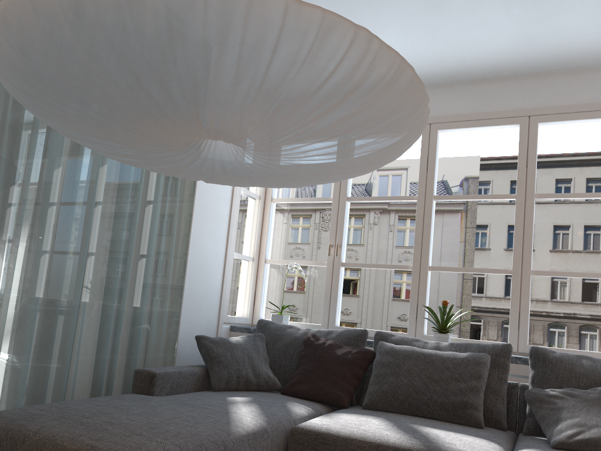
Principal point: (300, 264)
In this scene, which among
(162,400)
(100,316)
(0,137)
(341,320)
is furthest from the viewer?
(341,320)

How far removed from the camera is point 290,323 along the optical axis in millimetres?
4214

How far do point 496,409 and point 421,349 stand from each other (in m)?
0.51

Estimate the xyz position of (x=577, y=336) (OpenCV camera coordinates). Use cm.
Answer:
(2707, 705, 5067)

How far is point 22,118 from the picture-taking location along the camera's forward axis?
7.97 ft

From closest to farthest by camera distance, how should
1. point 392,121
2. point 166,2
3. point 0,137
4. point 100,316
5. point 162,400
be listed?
point 166,2
point 392,121
point 0,137
point 162,400
point 100,316

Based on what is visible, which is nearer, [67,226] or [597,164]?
[67,226]

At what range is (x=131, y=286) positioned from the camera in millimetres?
3101

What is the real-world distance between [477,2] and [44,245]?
106 inches

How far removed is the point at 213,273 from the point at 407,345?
1.52m

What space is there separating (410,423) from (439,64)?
98.4 inches

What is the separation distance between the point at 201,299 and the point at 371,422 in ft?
5.47

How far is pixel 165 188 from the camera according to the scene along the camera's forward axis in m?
3.34

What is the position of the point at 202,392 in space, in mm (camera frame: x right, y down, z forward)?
(-566, 742, 3009)

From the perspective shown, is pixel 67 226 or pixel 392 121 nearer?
pixel 392 121

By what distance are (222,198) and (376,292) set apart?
58887 millimetres

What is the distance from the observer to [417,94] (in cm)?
153

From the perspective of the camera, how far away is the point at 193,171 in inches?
81.2

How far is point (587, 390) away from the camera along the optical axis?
2619mm

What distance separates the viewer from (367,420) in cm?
259

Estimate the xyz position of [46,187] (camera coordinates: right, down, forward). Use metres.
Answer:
(-1.25, -0.38, 2.56)

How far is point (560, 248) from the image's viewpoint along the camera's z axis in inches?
2078

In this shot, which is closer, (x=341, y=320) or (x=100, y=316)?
(x=100, y=316)
